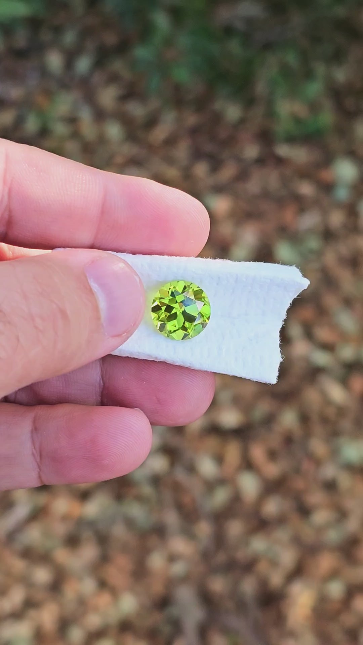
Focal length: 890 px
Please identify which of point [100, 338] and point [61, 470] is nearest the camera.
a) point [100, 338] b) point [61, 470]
a)
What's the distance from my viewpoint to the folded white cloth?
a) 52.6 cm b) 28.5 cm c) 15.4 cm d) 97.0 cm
c)
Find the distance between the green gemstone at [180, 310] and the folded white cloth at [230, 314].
0.9 cm.
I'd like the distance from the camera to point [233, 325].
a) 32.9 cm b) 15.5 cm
b)
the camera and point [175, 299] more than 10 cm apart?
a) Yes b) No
a)
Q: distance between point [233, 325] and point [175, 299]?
1.2 cm.
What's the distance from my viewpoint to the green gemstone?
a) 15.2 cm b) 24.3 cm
a)
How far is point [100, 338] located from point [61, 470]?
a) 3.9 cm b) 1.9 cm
a)
